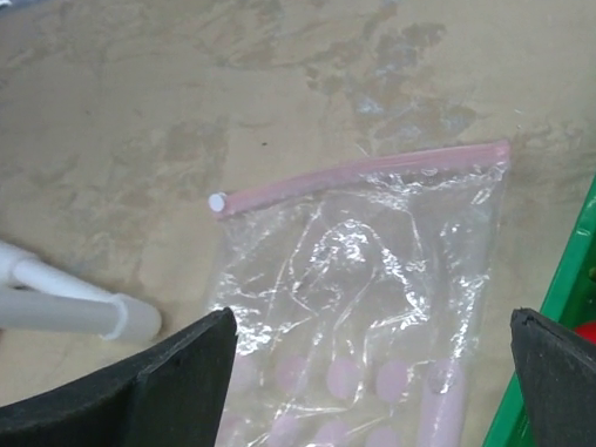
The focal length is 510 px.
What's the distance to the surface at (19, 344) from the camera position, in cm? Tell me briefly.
From the viewpoint of this photo, the surface at (19, 344) is 54.4 centimetres away.
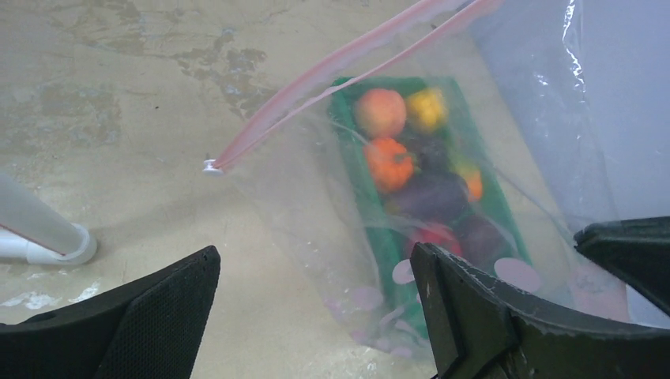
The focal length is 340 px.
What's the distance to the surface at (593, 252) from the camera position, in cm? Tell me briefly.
From the viewpoint of this photo, the surface at (593, 252) is 15.3 centimetres away.
